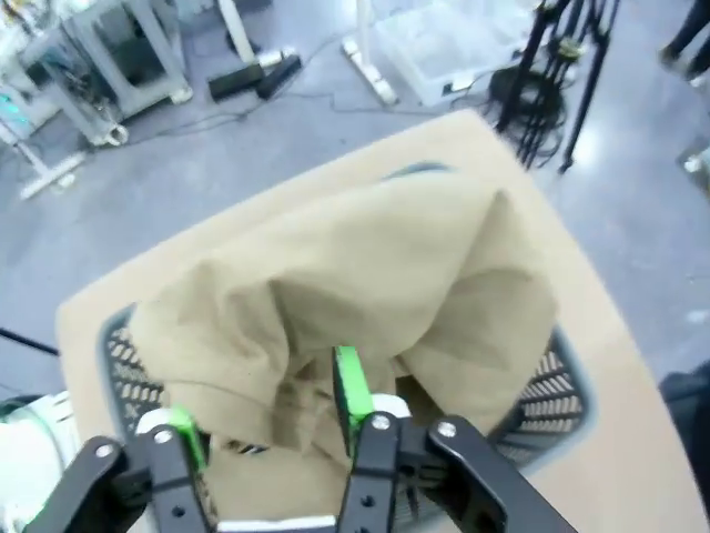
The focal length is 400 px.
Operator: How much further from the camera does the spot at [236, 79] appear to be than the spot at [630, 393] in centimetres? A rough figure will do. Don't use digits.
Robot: one hundred fourteen centimetres
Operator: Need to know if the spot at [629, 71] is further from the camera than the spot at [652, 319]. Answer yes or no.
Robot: yes
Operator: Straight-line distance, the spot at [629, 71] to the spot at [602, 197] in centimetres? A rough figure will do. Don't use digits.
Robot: eighty-two centimetres
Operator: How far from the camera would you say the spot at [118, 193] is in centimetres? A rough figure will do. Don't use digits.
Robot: one hundred thirty-nine centimetres
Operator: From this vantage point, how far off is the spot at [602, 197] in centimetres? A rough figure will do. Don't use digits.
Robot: one hundred twenty-three centimetres
